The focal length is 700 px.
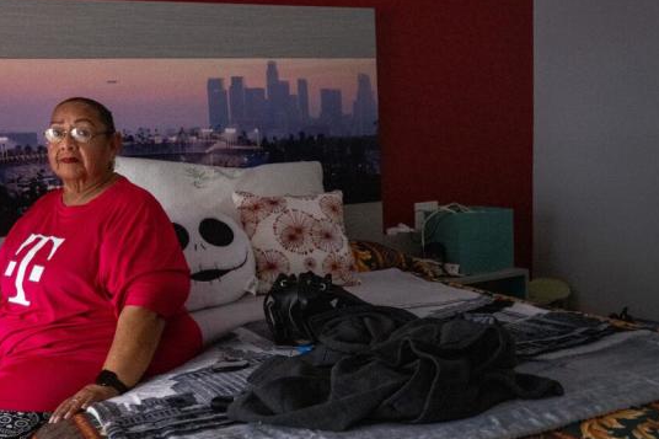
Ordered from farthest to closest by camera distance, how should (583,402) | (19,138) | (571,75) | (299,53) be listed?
1. (571,75)
2. (299,53)
3. (19,138)
4. (583,402)

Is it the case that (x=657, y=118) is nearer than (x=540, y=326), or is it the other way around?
(x=540, y=326)

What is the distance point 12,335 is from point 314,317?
0.81m

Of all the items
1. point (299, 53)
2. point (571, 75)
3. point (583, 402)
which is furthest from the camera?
point (571, 75)

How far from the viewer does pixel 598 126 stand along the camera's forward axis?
368 centimetres

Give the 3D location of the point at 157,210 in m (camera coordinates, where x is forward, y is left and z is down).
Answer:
(1.85, 0.46, -0.02)

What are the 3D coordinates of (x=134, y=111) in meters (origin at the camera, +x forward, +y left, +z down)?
(2.89, 0.80, -0.44)

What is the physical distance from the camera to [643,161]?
3.46 metres

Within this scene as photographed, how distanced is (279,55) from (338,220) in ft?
2.83

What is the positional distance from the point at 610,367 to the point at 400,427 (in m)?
0.60

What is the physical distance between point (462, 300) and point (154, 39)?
5.32ft

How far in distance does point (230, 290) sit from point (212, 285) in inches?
2.8

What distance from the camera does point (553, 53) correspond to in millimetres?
3908

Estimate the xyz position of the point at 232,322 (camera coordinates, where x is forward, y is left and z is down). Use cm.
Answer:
(213, 30, 32)

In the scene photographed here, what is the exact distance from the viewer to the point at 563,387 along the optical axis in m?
1.47

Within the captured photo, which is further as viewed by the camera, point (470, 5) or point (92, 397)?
point (470, 5)

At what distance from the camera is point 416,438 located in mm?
1223

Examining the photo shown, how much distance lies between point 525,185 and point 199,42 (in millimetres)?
2033

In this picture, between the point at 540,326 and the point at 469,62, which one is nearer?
the point at 540,326

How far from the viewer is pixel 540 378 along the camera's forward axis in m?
1.46

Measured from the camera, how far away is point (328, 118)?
3.32 m

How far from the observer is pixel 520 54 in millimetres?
3978

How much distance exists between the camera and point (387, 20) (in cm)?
351
